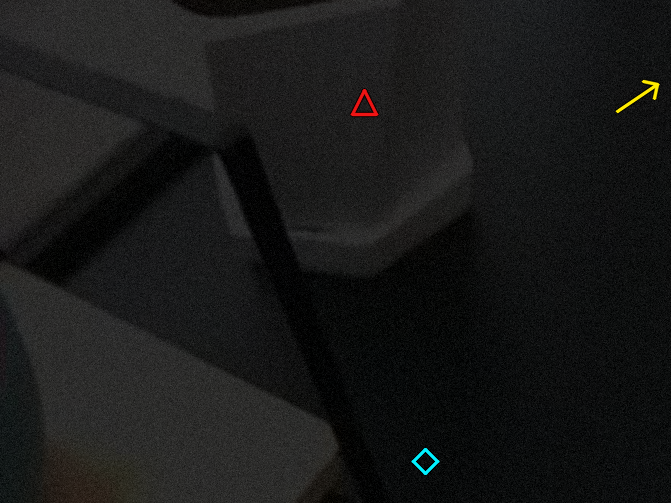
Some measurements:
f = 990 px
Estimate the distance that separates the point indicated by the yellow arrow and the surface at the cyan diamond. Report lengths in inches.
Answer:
Around 11.0 inches
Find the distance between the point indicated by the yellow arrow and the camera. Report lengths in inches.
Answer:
Around 21.8 inches
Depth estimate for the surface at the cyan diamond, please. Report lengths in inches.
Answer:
Around 15.9 inches
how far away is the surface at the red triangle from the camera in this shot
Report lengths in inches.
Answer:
Around 16.8 inches
